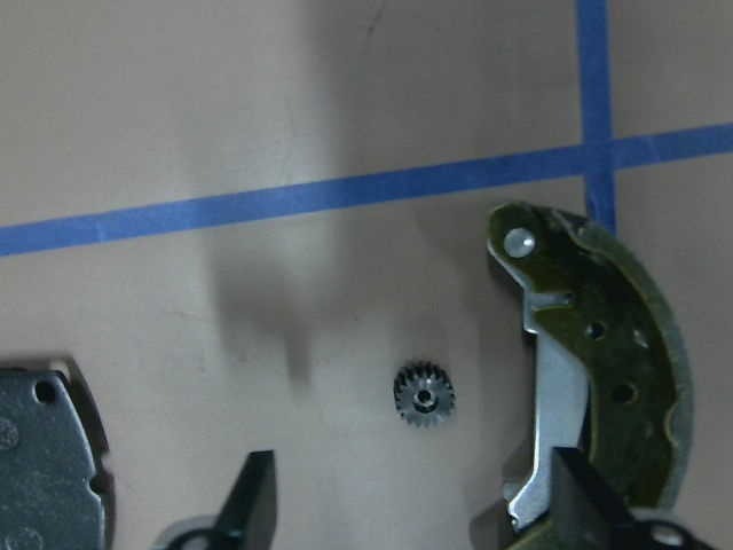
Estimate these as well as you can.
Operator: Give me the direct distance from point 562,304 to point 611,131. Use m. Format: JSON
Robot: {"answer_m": 0.062}
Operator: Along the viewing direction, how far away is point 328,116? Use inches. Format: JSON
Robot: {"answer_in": 7.0}
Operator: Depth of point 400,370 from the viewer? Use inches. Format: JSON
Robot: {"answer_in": 8.0}
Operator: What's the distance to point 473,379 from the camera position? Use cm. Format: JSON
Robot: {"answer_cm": 20.5}
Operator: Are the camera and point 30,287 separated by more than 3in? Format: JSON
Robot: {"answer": true}
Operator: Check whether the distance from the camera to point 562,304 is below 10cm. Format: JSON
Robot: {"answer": false}
